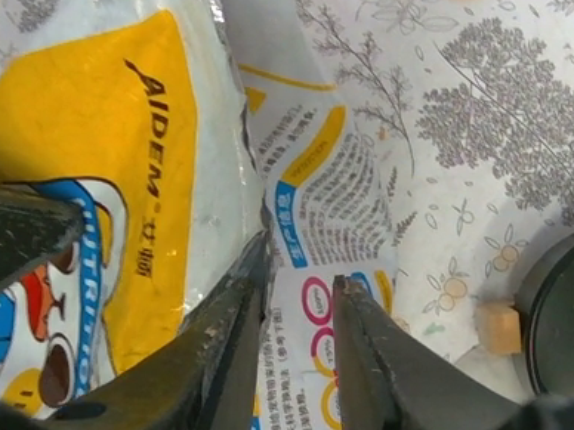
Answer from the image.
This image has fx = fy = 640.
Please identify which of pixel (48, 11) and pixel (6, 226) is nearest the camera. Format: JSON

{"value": "pixel (6, 226)"}

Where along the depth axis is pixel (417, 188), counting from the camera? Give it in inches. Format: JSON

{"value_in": 14.7}

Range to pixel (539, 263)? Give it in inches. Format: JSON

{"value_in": 13.5}

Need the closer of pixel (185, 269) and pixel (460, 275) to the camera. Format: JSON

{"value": "pixel (185, 269)"}

